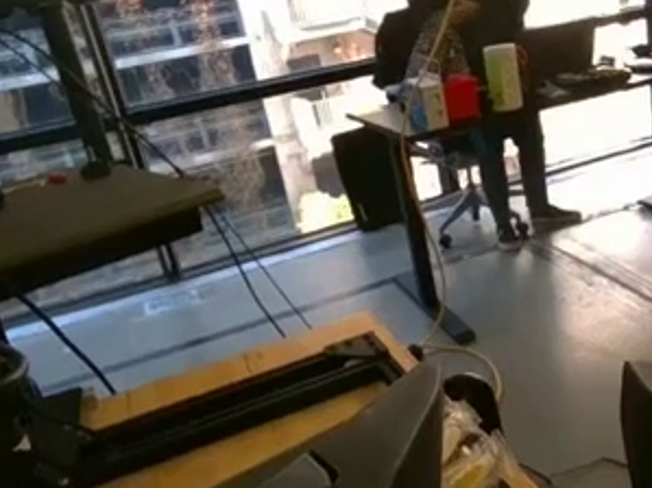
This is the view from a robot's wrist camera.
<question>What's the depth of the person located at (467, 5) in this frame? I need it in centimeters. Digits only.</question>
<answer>264.2</answer>
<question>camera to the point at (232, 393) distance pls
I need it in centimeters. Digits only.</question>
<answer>79.0</answer>
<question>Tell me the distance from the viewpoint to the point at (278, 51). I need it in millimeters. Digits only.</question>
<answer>3711</answer>
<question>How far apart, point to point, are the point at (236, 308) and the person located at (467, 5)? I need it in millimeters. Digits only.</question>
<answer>1656</answer>
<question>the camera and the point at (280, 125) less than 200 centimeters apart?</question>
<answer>No</answer>
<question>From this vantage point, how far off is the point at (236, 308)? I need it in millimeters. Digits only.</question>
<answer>3320</answer>
